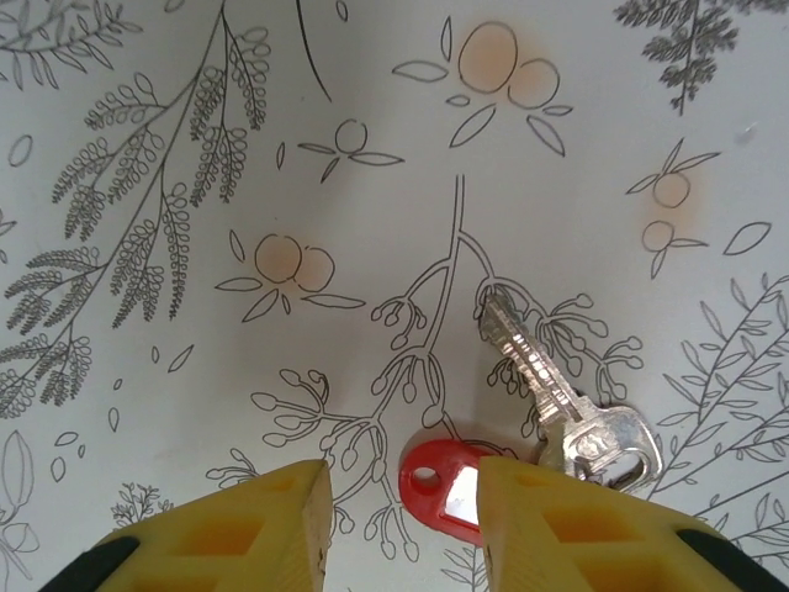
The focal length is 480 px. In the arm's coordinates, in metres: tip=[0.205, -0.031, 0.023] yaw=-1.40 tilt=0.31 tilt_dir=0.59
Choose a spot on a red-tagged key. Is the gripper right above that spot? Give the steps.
Red-tagged key: at (439, 471)
Going straight down, the gripper lands at: (411, 446)
Gap right in the image ≈ 0.006 m
Gap up in the image ≈ -0.006 m
Image right, in the arm's axes = (cos(yaw), sin(yaw)) = (cos(-1.40), sin(-1.40)) = (0.170, -0.985)
Image up, in the arm's axes = (-sin(yaw), cos(yaw)) = (0.985, 0.170)
Move = gap right × image right + gap up × image up = 0.006 × (0.170, -0.985) + (-0.006) × (0.985, 0.170) = (-0.005, -0.007) m
Goal = tip + move = (0.205, -0.031) + (-0.005, -0.007) = (0.200, -0.038) m
Length of the move = √((-0.005)² + (-0.007)²) = 0.009 m
Lined up (within 0.02 m)? 0.009 < 0.02, so yes
